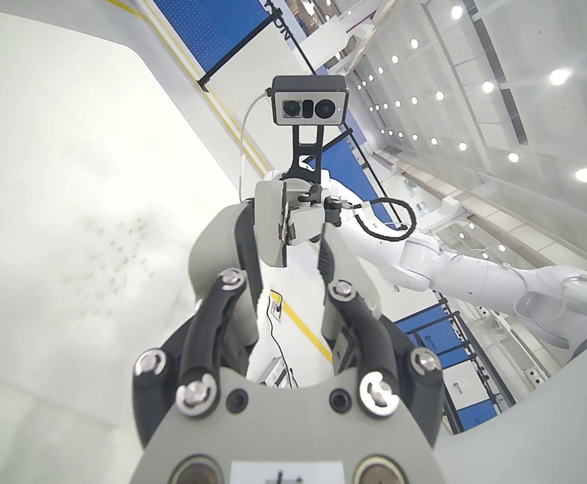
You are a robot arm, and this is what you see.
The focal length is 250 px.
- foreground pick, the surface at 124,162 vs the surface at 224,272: The surface at 224,272
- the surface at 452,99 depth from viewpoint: 497.2 cm
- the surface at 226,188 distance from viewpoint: 58.8 cm
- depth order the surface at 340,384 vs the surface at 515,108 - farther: The surface at 515,108
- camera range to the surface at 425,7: 422.0 cm
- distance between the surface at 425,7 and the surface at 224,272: 664.8 cm
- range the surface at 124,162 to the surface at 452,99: 661.5 cm
